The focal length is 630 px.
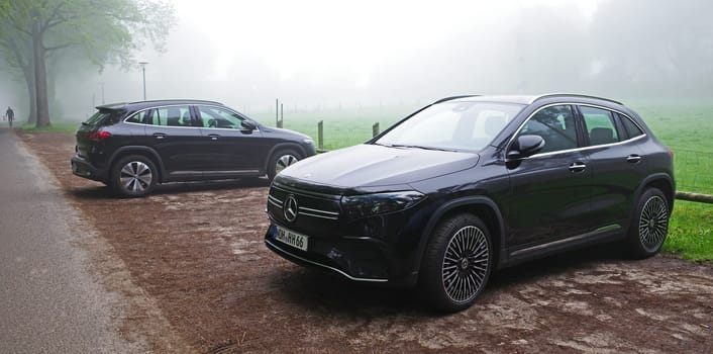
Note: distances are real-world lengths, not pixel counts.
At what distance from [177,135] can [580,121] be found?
7420 millimetres

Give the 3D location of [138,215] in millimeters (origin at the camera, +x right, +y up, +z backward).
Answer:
(-3194, -571, -9242)

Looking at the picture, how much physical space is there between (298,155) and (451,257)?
8.24 m

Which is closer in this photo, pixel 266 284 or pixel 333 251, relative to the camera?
pixel 333 251

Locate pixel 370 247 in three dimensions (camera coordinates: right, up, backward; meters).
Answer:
(0.10, -0.52, -4.65)

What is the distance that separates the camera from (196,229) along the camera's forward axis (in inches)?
324

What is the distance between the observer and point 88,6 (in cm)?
3659

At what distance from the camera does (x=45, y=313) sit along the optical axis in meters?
4.87

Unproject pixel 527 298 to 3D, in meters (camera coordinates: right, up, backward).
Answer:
(1.44, -1.02, -5.29)

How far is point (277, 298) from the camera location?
5.29 meters

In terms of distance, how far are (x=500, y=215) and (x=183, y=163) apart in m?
7.55

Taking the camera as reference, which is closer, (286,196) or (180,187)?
(286,196)

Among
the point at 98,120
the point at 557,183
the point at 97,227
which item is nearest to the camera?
the point at 557,183

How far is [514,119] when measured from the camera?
222 inches

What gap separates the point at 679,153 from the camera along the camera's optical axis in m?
24.4

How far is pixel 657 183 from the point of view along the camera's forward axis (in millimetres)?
6809

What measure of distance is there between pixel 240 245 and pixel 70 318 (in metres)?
2.66

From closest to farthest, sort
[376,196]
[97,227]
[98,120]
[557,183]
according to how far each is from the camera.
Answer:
1. [376,196]
2. [557,183]
3. [97,227]
4. [98,120]

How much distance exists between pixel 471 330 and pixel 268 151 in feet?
27.2

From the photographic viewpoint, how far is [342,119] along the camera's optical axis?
65.7 metres

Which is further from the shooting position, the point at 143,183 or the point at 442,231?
the point at 143,183

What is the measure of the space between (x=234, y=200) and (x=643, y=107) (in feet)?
219

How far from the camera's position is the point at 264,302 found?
204 inches
